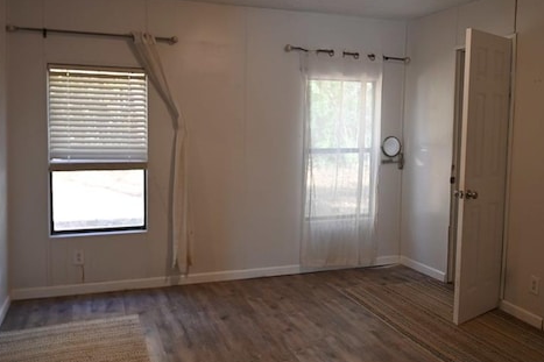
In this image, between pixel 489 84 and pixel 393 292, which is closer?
pixel 489 84

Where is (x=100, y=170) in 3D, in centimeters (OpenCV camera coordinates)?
(-143, -9, 398)

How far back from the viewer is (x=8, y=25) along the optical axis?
144 inches

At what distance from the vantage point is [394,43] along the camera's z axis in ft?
15.7

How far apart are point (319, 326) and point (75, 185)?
2.29 meters

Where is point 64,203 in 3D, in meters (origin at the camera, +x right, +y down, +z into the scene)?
(-1.74, 0.18, 4.01)

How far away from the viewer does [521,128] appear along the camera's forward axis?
357cm

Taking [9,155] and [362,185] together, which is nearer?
[9,155]

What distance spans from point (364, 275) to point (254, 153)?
1590 mm

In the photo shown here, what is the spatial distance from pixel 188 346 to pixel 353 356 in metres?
1.05

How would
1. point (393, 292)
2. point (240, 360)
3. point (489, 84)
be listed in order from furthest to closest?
point (393, 292) > point (489, 84) > point (240, 360)

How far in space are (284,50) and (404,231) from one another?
7.33 feet

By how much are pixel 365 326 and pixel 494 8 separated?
270 cm

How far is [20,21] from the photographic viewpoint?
369 centimetres

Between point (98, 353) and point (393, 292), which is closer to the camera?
point (98, 353)

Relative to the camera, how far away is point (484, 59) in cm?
341

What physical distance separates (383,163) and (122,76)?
266 cm

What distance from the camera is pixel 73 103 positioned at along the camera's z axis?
3.85m

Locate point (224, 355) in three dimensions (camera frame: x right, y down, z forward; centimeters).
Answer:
(-29, 107, 299)

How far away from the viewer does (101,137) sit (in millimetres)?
3932

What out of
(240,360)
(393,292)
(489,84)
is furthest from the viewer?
(393,292)

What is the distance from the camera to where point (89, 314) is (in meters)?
3.59

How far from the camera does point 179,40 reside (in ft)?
13.4
